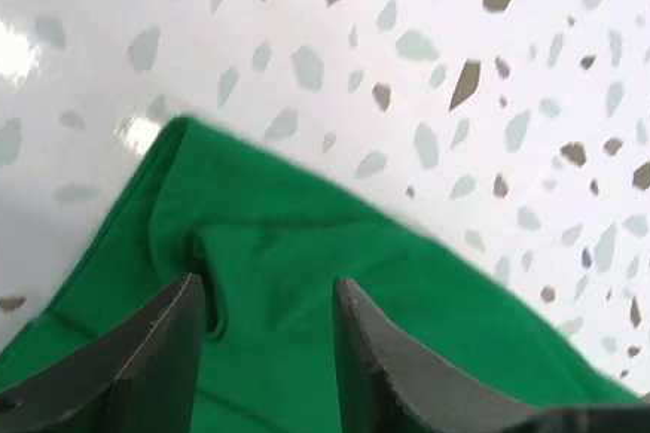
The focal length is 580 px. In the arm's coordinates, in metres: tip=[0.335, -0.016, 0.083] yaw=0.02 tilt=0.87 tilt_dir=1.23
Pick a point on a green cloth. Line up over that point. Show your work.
Green cloth: pixel (210, 207)
Spot straight below the gripper: (199, 252)
Error right in the picture ≈ 0.005 m
Error up in the picture ≈ 0.016 m
Picture right, in the arm's axes = (cos(yaw), sin(yaw)) = (cos(0.02), sin(0.02)) = (1.000, 0.020)
Picture up, in the arm's axes = (-sin(yaw), cos(yaw)) = (-0.020, 1.000)
Move = error right * picture right + error up * picture up = 0.005 * (1.000, 0.020) + 0.016 * (-0.020, 1.000) = (0.005, 0.016) m
Goal = tip + move = (0.335, -0.016) + (0.005, 0.016) = (0.340, 0.000) m
Distance to move = sqrt(0.005^2 + 0.016^2) = 0.017 m
Lined up before the move (within 0.02 m)? 0.017 < 0.02, so yes
